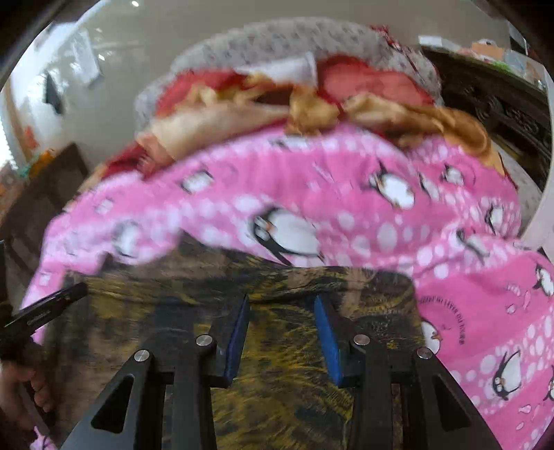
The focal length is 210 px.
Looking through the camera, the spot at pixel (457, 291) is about 12.5 cm away.
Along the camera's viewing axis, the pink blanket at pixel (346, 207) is 16.9 cm out.
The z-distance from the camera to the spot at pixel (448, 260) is 13.7 cm.
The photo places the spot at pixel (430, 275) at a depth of 14.6 cm.
